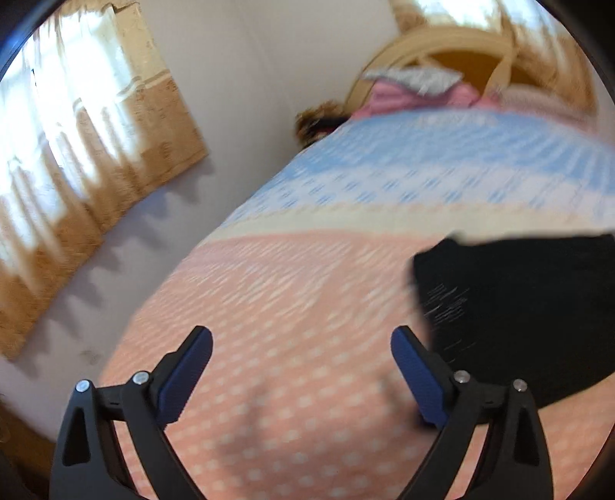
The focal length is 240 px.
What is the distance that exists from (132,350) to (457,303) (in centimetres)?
43.1

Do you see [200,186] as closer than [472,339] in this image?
No

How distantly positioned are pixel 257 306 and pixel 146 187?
3.350 ft

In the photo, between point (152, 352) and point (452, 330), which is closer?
point (452, 330)

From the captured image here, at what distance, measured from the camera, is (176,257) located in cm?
115.8

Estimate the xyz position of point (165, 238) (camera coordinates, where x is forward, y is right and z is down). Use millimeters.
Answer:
(1091, -706, -127)

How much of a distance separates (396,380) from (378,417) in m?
0.033

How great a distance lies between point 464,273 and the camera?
170mm

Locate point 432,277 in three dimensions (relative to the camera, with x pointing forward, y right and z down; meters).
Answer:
(0.183, 0.115, 0.013)

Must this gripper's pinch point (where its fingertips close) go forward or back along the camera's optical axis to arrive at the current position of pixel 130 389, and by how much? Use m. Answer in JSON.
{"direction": "back", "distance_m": 0.074}

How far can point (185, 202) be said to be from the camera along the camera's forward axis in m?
1.165

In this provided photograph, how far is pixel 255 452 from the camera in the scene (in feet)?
0.468

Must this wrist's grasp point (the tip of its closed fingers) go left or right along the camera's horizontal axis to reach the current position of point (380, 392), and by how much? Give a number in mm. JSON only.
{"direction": "right", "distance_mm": 61}

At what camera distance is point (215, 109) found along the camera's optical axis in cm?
118.1

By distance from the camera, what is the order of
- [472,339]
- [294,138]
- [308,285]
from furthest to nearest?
[294,138]
[308,285]
[472,339]

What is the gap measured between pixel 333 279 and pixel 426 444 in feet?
0.636

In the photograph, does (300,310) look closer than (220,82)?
Yes

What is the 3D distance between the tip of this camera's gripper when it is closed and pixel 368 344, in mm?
90

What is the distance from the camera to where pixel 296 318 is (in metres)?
0.237

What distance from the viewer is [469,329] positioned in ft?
0.447

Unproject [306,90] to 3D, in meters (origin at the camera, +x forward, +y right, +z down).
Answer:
(1.496, 0.047, -1.343)

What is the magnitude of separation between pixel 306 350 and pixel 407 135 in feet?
2.227

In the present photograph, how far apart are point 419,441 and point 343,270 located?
0.197 metres

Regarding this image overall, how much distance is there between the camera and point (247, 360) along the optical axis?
215 mm

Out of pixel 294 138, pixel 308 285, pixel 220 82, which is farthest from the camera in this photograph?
pixel 294 138

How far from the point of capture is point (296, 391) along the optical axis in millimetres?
177

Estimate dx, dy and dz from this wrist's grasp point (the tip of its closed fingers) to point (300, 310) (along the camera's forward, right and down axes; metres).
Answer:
(0.113, 0.000, 0.014)
